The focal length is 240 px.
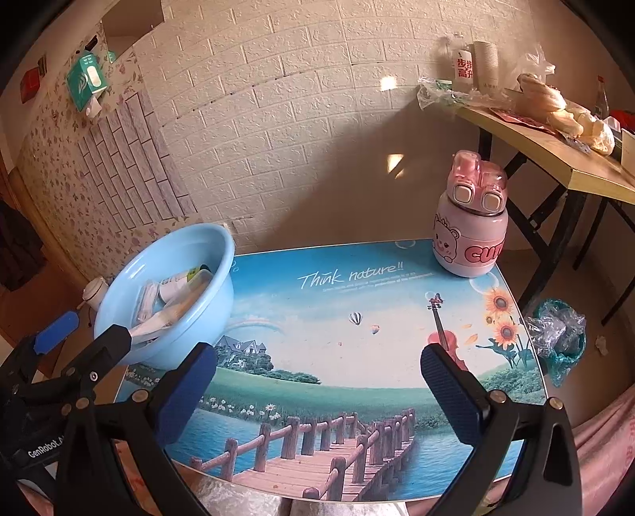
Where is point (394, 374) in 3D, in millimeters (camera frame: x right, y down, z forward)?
(80, 107, 230)

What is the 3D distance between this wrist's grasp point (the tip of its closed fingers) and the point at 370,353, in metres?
0.15

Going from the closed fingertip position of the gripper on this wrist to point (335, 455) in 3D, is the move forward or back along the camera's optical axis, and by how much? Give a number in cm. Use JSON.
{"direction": "forward", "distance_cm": 5.1}

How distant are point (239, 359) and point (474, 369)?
27.8cm

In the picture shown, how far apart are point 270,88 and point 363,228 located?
603 mm

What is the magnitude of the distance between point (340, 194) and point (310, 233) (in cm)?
20.5

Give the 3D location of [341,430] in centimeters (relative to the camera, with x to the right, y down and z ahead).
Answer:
(2.2, 15.2, 19.8)

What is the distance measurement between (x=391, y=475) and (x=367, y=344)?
15.0 cm

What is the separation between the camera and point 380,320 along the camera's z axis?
28.4 cm

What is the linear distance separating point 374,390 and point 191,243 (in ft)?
1.15

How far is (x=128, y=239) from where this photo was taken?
103.3cm

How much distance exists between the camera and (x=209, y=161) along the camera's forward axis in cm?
73.6

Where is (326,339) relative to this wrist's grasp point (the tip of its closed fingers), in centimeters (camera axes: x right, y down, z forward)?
(0.8, 4.3, 14.9)

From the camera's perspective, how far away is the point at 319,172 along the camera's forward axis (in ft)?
2.48

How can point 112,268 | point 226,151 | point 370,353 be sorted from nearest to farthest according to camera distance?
point 370,353, point 226,151, point 112,268

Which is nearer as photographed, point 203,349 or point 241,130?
point 203,349

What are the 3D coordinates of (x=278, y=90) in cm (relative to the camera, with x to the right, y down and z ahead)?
(-11.9, -53.6, 56.0)

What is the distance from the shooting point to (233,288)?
1.230 ft

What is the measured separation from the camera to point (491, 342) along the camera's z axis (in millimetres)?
224

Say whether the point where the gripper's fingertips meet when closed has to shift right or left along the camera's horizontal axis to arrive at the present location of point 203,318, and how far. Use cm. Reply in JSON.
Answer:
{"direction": "left", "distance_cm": 13.0}

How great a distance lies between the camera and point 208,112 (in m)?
0.60

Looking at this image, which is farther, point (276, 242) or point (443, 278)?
point (276, 242)

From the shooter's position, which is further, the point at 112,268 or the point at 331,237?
the point at 112,268

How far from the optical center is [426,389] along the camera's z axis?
0.21 m

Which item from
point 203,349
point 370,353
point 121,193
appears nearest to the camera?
point 203,349

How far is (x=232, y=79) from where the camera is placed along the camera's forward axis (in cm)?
52.4

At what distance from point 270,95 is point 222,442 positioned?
804 millimetres
